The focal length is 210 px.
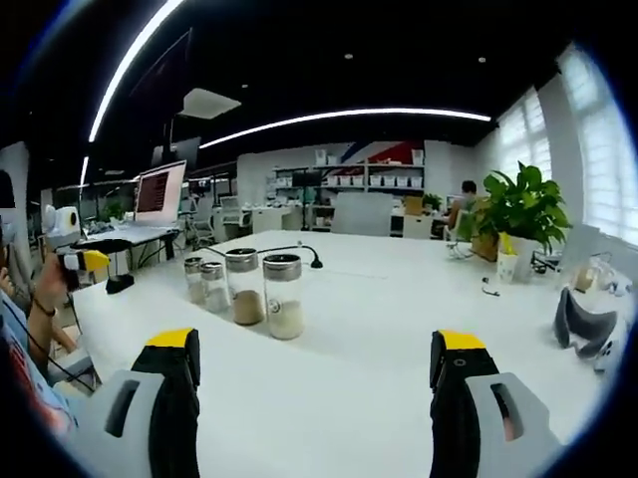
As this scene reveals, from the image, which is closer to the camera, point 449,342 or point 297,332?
point 449,342

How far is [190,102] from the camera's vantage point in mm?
2273

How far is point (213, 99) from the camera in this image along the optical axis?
93.53 inches

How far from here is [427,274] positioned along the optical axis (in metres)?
0.553

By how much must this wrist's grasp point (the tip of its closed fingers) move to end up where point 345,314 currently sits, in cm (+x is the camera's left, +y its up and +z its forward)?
(-4.1, -8.5, 24.1)

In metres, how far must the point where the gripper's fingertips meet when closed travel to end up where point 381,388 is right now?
0.149

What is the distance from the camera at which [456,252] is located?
2.544ft

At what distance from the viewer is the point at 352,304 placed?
40.8 centimetres

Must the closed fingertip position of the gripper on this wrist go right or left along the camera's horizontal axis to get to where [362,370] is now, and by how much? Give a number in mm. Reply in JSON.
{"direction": "right", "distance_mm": 46}

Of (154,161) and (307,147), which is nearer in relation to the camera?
(154,161)

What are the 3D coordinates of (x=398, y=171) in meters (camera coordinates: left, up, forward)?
(-2.007, 1.651, 4.746)

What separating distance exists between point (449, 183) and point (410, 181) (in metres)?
1.029

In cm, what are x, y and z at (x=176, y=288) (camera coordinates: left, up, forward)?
(35.5, -12.7, 43.7)

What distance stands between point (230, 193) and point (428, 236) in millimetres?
5339

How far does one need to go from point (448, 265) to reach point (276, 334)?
1.982ft

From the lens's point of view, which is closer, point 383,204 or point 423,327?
point 423,327

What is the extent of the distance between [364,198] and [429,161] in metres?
4.086

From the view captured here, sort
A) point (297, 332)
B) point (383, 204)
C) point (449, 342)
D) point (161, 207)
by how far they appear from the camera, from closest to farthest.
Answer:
point (449, 342) < point (297, 332) < point (161, 207) < point (383, 204)

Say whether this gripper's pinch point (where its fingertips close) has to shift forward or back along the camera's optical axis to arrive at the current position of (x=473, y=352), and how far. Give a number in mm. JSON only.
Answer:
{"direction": "back", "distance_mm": 62}

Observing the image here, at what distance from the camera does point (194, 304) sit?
0.374m

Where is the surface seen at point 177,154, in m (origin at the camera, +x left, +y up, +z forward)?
(1.351, 0.814, 1.600)

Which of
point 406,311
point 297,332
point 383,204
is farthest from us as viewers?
point 383,204

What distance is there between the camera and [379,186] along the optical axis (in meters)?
4.955

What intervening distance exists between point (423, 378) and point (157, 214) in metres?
0.919

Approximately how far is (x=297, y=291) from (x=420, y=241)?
93.7cm

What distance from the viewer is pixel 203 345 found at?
256mm

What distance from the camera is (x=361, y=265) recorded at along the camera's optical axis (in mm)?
654
